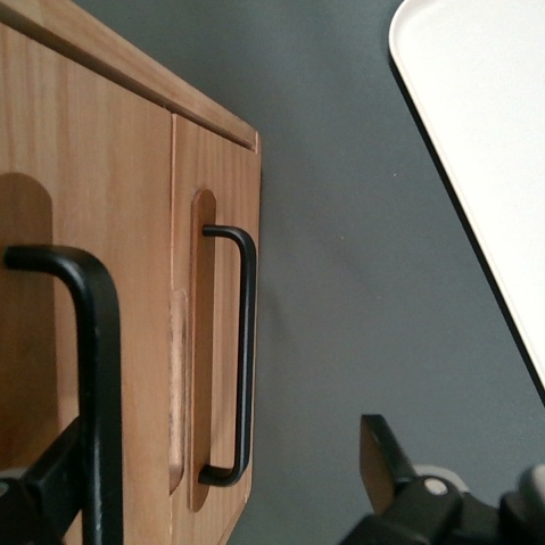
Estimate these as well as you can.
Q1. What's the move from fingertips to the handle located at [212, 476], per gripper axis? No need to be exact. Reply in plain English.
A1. Roughly 19 mm to the left, 96 mm down and 119 mm forward.

